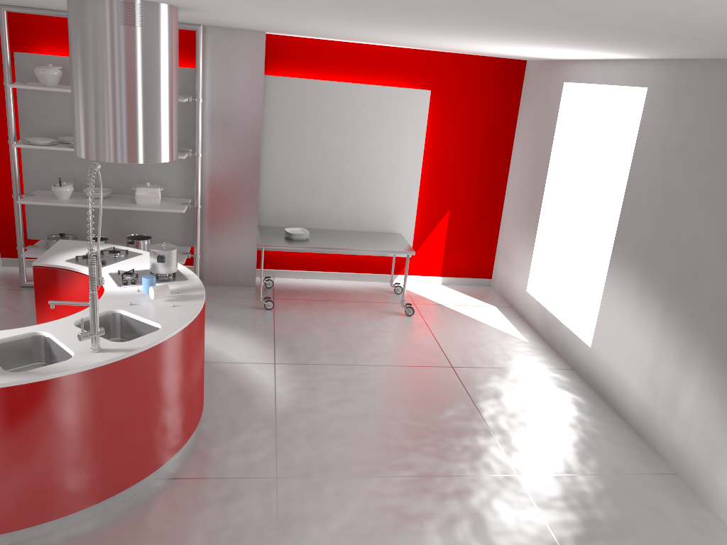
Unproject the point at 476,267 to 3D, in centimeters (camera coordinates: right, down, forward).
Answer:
(134, -6, 751)

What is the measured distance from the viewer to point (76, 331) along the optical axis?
3.33 metres

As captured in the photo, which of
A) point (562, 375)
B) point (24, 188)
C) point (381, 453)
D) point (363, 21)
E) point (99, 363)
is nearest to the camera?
point (99, 363)

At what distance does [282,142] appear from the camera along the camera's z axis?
644cm

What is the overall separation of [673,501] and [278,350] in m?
3.12

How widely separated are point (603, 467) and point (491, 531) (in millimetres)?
1124

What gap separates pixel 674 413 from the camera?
418 centimetres

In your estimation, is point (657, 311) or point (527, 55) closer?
point (657, 311)

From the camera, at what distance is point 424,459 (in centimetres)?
403

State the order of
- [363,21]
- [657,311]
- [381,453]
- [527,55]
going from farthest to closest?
[527,55], [657,311], [381,453], [363,21]

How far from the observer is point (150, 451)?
3.45 meters

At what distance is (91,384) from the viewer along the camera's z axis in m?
3.02

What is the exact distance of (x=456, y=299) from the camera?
7.05 meters

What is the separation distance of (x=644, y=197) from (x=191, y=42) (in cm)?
450

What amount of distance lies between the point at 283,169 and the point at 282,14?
2.86 m

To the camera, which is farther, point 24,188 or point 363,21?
point 24,188

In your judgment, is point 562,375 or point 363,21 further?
point 562,375

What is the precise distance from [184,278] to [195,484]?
1.37m

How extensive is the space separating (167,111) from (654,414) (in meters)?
3.85

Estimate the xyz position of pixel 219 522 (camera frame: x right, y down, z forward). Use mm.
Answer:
(-760, 1317, 3314)

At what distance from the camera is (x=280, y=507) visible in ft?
11.4

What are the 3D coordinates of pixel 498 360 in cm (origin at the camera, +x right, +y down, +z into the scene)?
(119, 78, 557)

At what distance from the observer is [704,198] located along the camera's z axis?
3987 millimetres
